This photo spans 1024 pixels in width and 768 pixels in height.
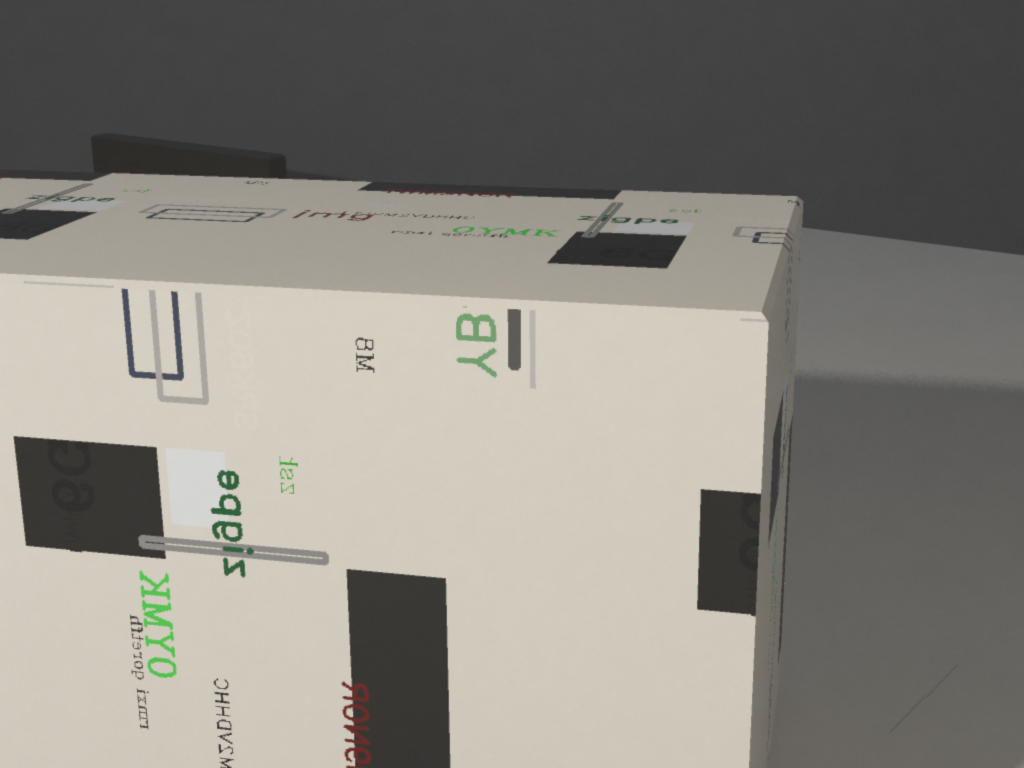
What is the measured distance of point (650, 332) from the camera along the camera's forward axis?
0.501 feet

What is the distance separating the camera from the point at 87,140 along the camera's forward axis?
9.892 feet

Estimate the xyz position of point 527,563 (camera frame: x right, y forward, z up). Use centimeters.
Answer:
(0.2, 16.4, -1.9)

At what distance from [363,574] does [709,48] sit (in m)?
2.74

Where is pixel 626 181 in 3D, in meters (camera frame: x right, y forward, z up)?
(0.219, 2.903, 0.387)

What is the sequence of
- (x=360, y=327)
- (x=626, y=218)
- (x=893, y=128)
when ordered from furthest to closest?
(x=893, y=128), (x=626, y=218), (x=360, y=327)

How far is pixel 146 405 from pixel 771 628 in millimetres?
84

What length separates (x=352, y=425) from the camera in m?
0.16

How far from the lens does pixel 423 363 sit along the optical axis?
0.523ft

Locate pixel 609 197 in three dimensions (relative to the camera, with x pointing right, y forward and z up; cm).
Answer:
(1.3, 20.9, 2.6)

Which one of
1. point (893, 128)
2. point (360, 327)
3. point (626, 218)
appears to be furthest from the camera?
point (893, 128)

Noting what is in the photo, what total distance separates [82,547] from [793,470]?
183mm

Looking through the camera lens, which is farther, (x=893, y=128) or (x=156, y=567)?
(x=893, y=128)

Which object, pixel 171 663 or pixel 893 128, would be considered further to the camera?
pixel 893 128

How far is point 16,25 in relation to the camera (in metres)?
2.96

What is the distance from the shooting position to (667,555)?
0.16 m

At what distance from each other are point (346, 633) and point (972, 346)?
0.28 metres

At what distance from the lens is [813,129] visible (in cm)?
282.9

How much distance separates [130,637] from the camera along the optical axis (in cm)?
17.8

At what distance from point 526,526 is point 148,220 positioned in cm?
7.0

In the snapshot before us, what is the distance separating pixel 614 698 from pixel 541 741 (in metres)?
0.01

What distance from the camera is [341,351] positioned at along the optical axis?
6.35 inches

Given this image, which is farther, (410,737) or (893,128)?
(893,128)
